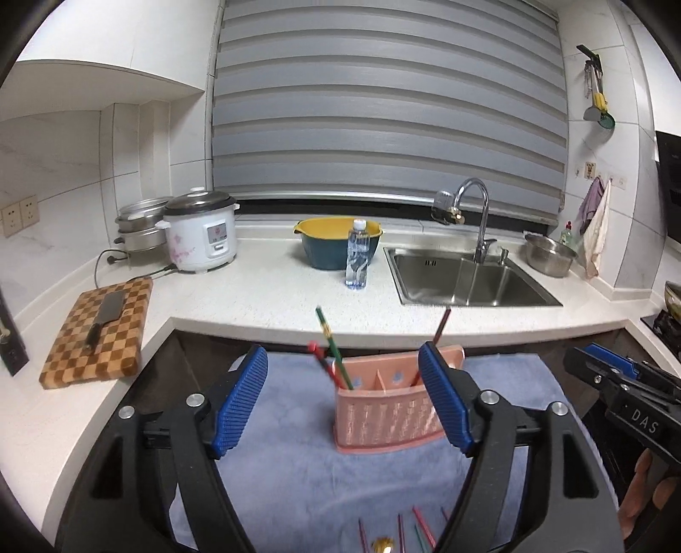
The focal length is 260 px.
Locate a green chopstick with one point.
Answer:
(334, 351)

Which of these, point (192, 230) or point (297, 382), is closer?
point (297, 382)

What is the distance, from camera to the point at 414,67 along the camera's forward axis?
2.524 ft

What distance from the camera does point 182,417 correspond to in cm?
6.3

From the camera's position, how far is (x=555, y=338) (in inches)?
21.06

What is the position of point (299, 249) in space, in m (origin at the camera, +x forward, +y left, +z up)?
(0.948, 0.151, 0.096)

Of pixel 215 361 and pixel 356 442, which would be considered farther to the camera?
pixel 215 361

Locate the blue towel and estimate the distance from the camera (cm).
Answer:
(298, 468), 29.9 cm

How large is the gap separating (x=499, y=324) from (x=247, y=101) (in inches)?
46.23

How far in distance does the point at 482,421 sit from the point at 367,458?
0.340m

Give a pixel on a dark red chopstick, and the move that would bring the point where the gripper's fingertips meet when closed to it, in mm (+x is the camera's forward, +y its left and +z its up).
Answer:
(441,328), offset (206, -137, -36)

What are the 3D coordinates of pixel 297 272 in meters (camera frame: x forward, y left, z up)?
(0.779, 0.132, 0.013)

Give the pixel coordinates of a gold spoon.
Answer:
(383,545)

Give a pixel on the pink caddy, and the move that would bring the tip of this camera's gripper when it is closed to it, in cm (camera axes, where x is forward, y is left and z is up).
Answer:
[383,419], offset (16.5, -5.4, -14.8)

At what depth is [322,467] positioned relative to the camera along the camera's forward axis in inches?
11.95

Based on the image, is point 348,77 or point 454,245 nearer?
point 348,77

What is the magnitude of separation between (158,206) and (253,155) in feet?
1.440

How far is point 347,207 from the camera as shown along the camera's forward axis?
1083 mm

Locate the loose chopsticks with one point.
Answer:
[402,533]

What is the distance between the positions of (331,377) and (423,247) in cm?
87.3

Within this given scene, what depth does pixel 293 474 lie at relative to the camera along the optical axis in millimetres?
288

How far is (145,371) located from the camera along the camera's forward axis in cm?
42.9

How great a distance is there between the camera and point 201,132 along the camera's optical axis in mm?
866
